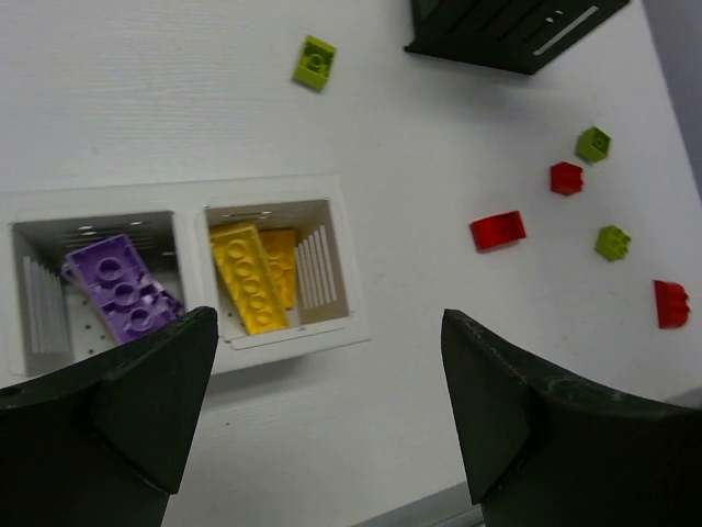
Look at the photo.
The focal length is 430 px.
<question>Is the lime green lego at column 313, row 70 small enough across to fit between gripper fingers set to 0.01 meters? Answer yes or no.</question>
<answer>No</answer>
<question>Someone wants to drag the purple lego at column 108, row 268 to the yellow lego at column 237, row 249. Do they drag it right or left in the picture?</question>
<answer>Right</answer>
<question>Imagine the robot picked up the purple lego at column 108, row 268 and placed it at the black box at column 512, row 35. Would it have moved the object closer to the camera or farther from the camera?</question>
<answer>Farther</answer>
<question>To place the black box at column 512, row 35 at the purple lego at column 108, row 268, which direction across the image would it travel, left or right?</question>
<answer>Left</answer>
<question>Is the lime green lego at column 313, row 70 on the right-hand or left-hand side of the black box at column 512, row 35 in this picture?</question>
<answer>Left</answer>
<question>is the lime green lego at column 313, row 70 down or up from the yellow lego at column 237, row 249 in the photo? one word answer</question>
<answer>Up</answer>
